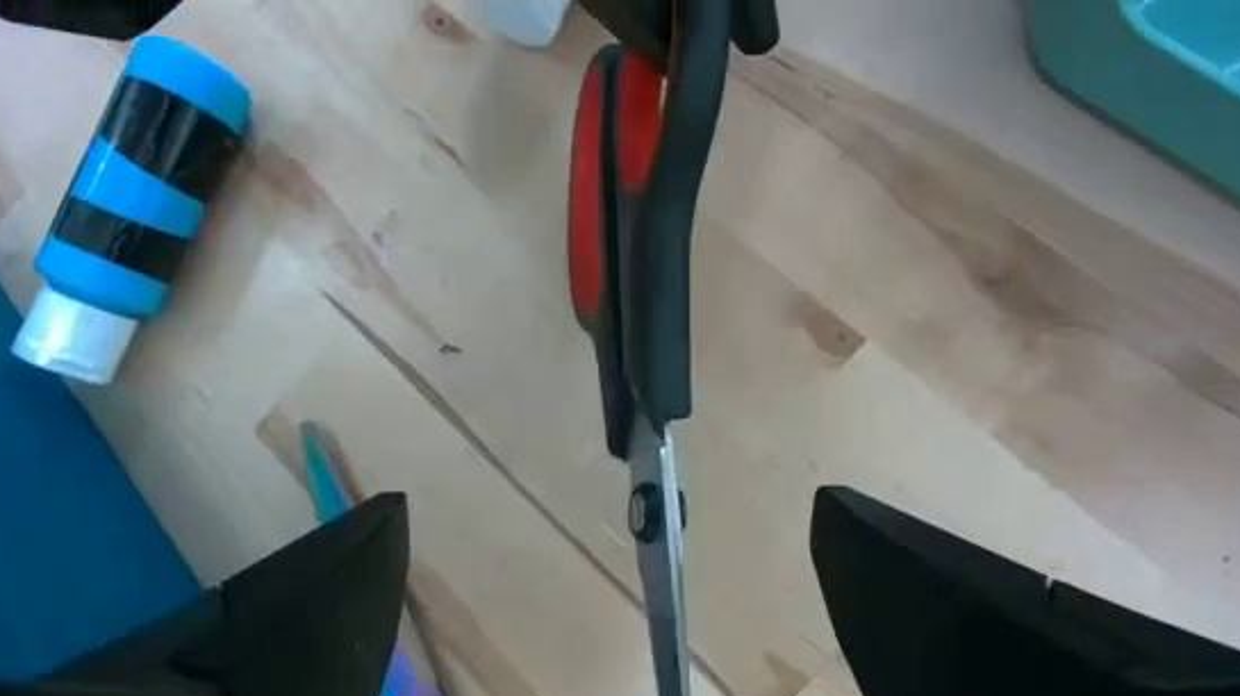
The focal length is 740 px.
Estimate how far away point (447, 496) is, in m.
0.20
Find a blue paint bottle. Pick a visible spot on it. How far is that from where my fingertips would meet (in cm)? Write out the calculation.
Where the fingertips would meet: pixel (630, 529), depth ≈ 10.9 cm
Blue paint bottle: pixel (124, 205), depth ≈ 20.5 cm
Ahead = object depth - fingertip depth = 20.5 - 10.9 = 9.6 cm
Right of the fingertips ≈ -13.2 cm
Down from the fingertips ≈ -7.4 cm
Total distance = √(ahead² + right² + down²) = √(9.6² + (-13.2)² + (-7.4)²) = 17.9 cm
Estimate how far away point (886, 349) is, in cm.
17.9
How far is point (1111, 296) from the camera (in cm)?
16.9
